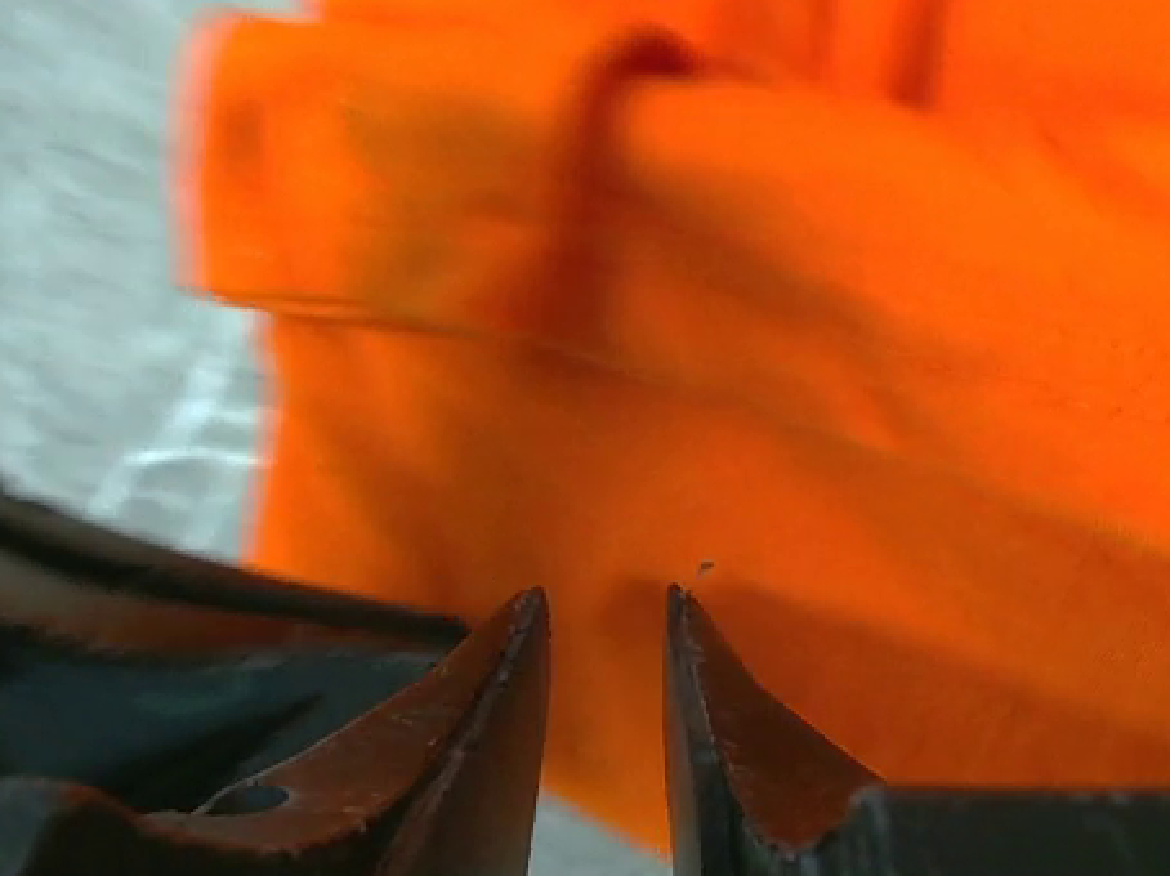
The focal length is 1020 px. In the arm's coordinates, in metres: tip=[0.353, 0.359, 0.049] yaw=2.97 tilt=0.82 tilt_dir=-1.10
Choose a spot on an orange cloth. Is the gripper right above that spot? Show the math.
Orange cloth: pixel (918, 266)
Going straight down, the gripper lands at: (663, 585)
Offset right in the picture ≈ 0.044 m
Offset up in the picture ≈ 0.051 m
Picture right, in the arm's axes = (cos(yaw), sin(yaw)) = (cos(2.97), sin(2.97)) = (-0.985, 0.171)
Picture up, in the arm's axes = (-sin(yaw), cos(yaw)) = (-0.171, -0.985)
Move = offset right × picture right + offset up × picture up = 0.044 × (-0.985, 0.171) + 0.051 × (-0.171, -0.985) = (-0.052, -0.043) m
New position = tip + move = (0.353, 0.359) + (-0.052, -0.043) = (0.301, 0.316) m
Length of the move = √((-0.052)² + (-0.043)²) = 0.067 m
Lined up (within 0.02 m)? 0.067 ≥ 0.02, so no
